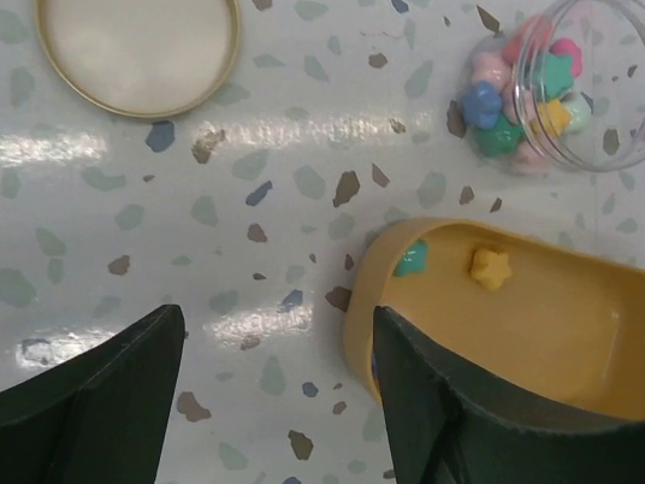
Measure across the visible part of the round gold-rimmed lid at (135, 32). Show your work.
Real size ~ 8.6 cm
Edges: (37, 32), (240, 32)
Apparent size = 240 - 37 = 203 px
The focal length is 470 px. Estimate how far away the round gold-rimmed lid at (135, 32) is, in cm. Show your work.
Depth = focal length * real size / apparent size = 470 * 8.6 / 203 = 19.9 cm
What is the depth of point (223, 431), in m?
0.240
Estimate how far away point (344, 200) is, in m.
0.246
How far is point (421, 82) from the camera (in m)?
0.251
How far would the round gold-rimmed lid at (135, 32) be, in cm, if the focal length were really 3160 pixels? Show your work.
Depth = focal length * real size / apparent size = 3160 * 8.6 / 203 = 133.9 cm
